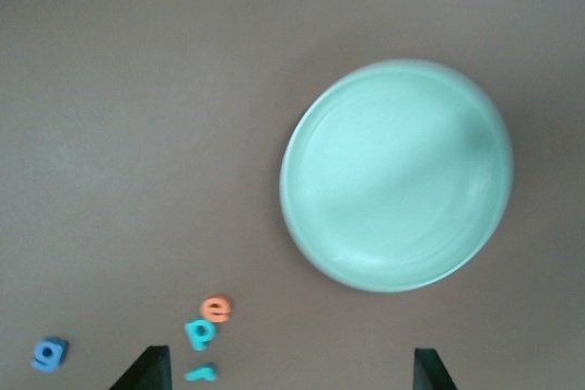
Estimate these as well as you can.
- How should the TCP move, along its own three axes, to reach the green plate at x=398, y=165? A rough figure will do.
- right: 80 mm; up: 69 mm; forward: 227 mm
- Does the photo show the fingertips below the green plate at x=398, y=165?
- yes
